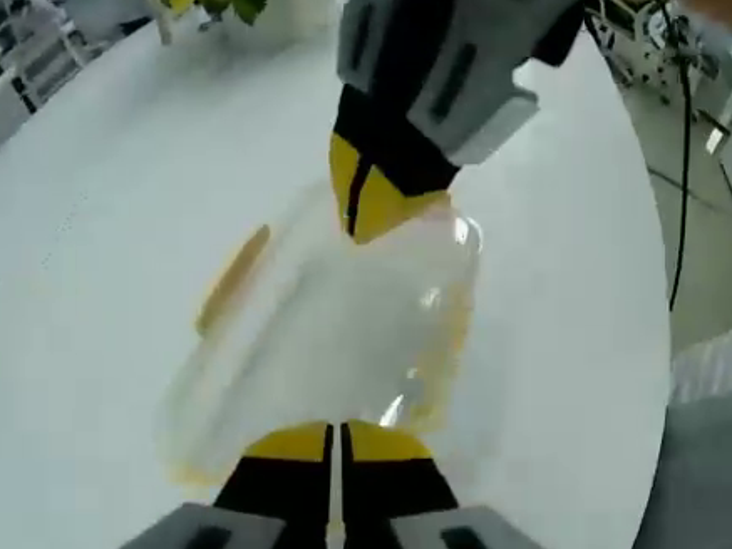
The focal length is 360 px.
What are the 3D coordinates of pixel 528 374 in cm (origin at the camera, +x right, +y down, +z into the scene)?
(10.8, 6.6, 21.0)

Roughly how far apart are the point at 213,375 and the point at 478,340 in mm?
177

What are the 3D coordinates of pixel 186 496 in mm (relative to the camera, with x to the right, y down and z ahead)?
(-109, 143, 170)

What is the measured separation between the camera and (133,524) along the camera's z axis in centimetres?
15.3

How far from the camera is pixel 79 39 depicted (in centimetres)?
154.1

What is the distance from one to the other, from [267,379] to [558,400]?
19.2 centimetres

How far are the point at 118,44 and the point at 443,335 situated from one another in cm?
111.4

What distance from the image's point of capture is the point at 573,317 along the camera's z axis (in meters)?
0.227

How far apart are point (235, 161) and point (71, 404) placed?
273 mm

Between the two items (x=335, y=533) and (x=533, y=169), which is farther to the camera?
(x=533, y=169)

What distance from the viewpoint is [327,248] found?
10.39 inches

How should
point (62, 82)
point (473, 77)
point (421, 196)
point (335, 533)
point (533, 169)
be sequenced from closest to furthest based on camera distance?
point (473, 77) → point (421, 196) → point (335, 533) → point (533, 169) → point (62, 82)

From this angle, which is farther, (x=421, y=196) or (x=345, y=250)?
(x=345, y=250)

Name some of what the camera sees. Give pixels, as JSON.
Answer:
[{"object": "white table", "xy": [27, 347]}, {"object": "clear container", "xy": [327, 330]}]

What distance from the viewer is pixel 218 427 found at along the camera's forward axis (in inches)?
7.72

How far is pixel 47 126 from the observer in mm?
451

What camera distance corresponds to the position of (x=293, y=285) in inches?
9.79

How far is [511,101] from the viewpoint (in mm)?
82
